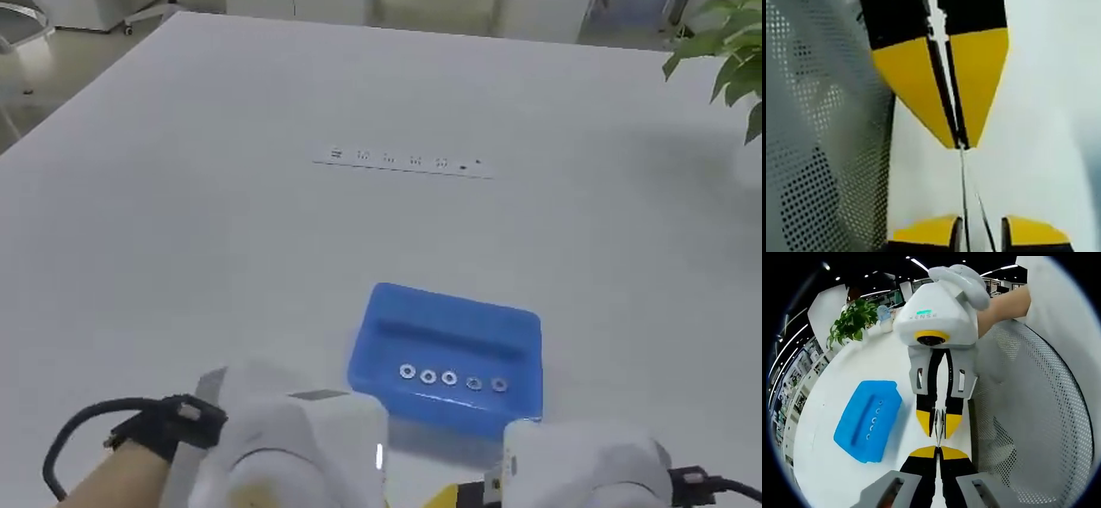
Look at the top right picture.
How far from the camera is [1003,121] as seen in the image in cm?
19.1

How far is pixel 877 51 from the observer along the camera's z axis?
9.3 centimetres

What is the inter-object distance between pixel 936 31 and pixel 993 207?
0.19 m

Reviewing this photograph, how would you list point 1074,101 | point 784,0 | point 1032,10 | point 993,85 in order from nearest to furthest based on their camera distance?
point 993,85, point 784,0, point 1074,101, point 1032,10

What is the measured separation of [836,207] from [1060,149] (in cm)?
15.9

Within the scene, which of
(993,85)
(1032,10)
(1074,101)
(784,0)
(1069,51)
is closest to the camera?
(993,85)

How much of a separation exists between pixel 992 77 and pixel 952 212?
94 millimetres

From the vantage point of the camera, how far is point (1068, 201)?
149 mm

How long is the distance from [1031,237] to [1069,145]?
109mm

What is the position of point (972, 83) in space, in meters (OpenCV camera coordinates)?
(0.014, -0.015, 0.093)

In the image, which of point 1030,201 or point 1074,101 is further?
point 1074,101

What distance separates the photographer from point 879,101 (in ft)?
0.69

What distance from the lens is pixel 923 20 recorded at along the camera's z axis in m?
0.09

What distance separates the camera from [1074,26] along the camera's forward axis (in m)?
0.26

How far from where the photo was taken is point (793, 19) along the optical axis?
5.91 inches

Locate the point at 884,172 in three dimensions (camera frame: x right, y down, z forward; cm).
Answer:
(-3.7, 3.6, 20.1)

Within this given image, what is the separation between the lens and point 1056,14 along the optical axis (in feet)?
0.91

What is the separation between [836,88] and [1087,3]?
333 mm

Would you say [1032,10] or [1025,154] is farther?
[1032,10]

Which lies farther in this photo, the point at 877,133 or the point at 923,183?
the point at 877,133

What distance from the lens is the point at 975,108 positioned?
0.319 feet

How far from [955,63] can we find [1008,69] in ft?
0.48

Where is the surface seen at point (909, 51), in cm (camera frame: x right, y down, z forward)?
(-0.9, -2.6, 9.1)
